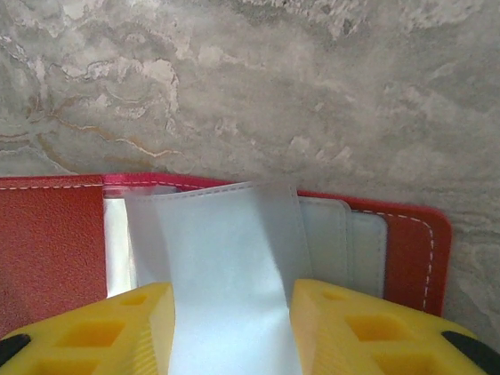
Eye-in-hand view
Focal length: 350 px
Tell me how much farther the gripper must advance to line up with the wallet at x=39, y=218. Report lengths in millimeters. 39 mm
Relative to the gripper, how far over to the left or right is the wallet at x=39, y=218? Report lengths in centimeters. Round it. left 7 cm
